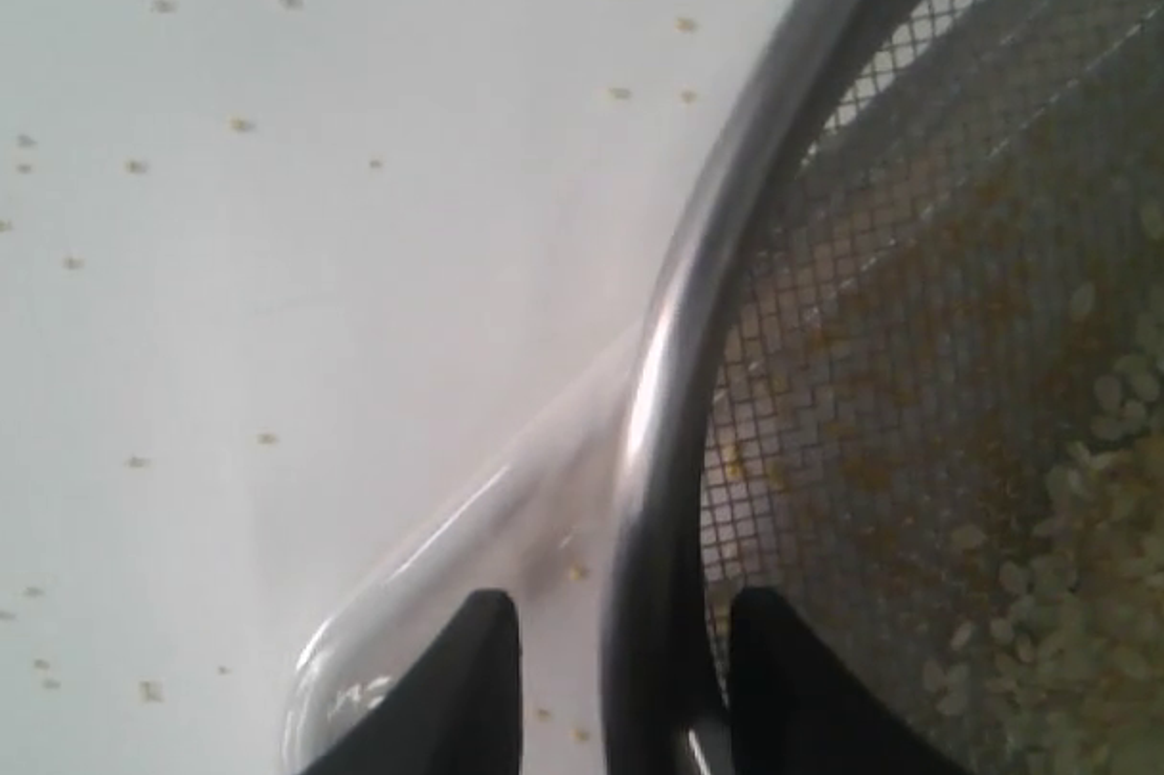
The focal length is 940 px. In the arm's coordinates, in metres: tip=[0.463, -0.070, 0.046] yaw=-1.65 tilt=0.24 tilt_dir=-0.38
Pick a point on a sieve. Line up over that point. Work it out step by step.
Sieve: at (939, 320)
Where the gripper would land: (611, 598)
Error right in the picture ≈ 0.044 m
Error up in the picture ≈ 0.043 m
Picture right, in the arm's axes = (cos(yaw), sin(yaw)) = (cos(-1.65), sin(-1.65)) = (-0.079, -0.997)
Picture up, in the arm's axes = (-sin(yaw), cos(yaw)) = (0.997, -0.079)
Move = error right * picture right + error up * picture up = 0.044 * (-0.079, -0.997) + 0.043 * (0.997, -0.079) = (0.039, -0.047) m
New position = tip + move = (0.463, -0.070) + (0.039, -0.047) = (0.502, -0.117) m
Length of the move = sqrt(0.039^2 + (-0.047)^2) = 0.061 m
Lined up before the move (within 0.02 m)? 0.061 >= 0.02, so no
